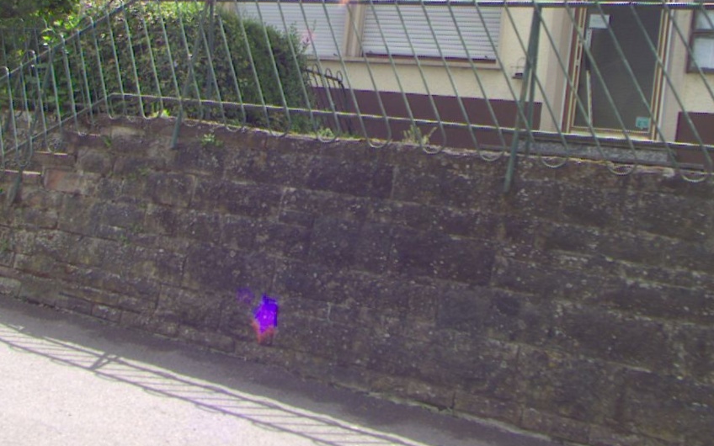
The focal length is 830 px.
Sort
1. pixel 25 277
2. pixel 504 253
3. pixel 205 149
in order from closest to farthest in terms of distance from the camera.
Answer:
pixel 504 253, pixel 205 149, pixel 25 277

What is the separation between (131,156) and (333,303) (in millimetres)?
1940

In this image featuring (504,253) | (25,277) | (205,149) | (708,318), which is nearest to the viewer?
(708,318)

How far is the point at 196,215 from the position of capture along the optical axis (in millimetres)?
5631

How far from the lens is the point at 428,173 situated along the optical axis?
16.5 ft

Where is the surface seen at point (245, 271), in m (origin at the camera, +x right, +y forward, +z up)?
(-0.73, 5.35, -0.30)

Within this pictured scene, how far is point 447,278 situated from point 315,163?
3.67 ft

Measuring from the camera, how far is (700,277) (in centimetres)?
439

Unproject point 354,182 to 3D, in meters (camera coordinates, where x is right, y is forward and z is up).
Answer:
(-0.03, 5.14, 0.25)

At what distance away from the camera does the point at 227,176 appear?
556 centimetres

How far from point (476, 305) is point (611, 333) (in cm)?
71

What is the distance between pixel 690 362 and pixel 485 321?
102 cm

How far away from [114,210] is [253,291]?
1.30 metres

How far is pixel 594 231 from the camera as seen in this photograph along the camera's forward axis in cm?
463

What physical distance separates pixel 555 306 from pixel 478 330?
424 millimetres

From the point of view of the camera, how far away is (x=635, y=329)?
4.46 metres

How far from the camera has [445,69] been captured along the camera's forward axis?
10384 millimetres

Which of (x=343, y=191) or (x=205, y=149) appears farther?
(x=205, y=149)

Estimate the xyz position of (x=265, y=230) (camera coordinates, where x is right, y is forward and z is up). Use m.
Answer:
(-0.60, 5.36, -0.05)

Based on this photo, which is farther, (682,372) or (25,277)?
(25,277)

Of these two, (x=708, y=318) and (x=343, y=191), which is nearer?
(x=708, y=318)

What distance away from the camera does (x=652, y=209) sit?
453 cm

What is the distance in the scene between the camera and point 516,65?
32.9ft
